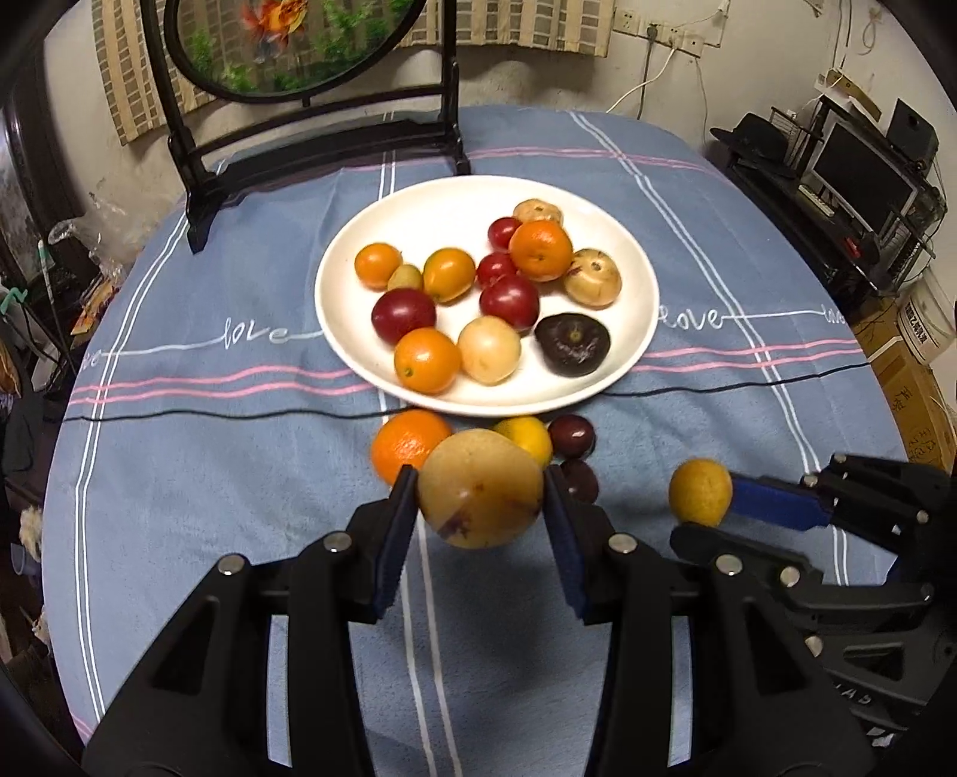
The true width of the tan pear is 4 centimetres.
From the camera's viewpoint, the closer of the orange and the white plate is the orange.
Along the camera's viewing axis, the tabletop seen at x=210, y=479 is 19 centimetres out.
